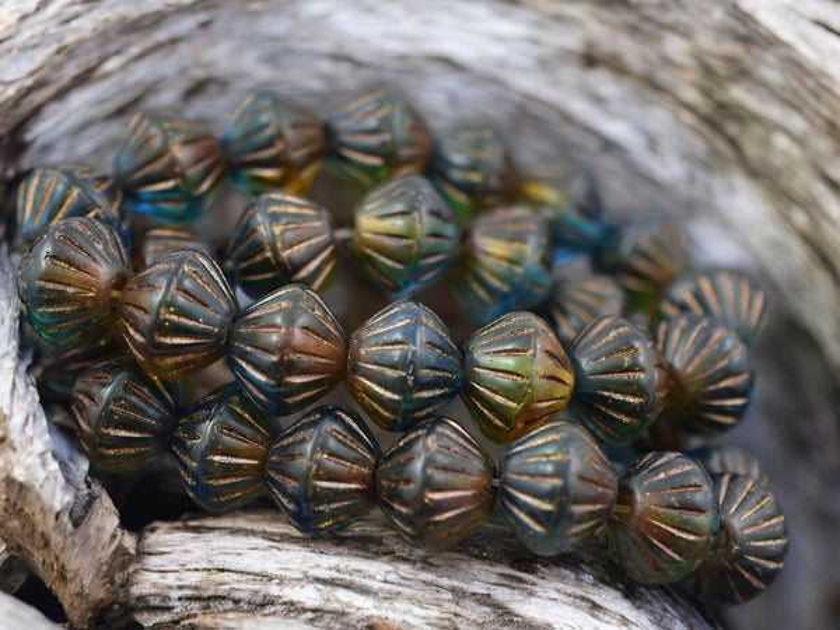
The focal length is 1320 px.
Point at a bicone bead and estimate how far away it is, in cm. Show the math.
Pixel: (436, 485)
Endpoints: (430, 550), (441, 417)
Apparent size = √((441 - 430)² + (550 - 417)²) = 133 px
Actual size ≈ 1.1 cm
Depth = focal length × actual size / apparent size = 1320 × 1.1 / 133 = 10.9 cm
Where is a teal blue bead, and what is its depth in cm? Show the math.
Pixel: (556, 487)
Endpoints: (543, 555), (567, 423)
Apparent size = √((567 - 543)² + (555 - 423)²) = 134 px
Actual size ≈ 1.1 cm
Depth = focal length × actual size / apparent size = 1320 × 1.1 / 134 = 10.8 cm
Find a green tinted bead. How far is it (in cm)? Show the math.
Pixel: (515, 377)
Endpoints: (503, 443), (527, 312)
Apparent size = √((527 - 503)² + (443 - 312)²) = 133 px
Actual size ≈ 1.1 cm
Depth = focal length × actual size / apparent size = 1320 × 1.1 / 133 = 10.9 cm
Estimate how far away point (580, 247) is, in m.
0.140
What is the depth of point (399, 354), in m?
0.110
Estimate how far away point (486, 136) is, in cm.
13.4
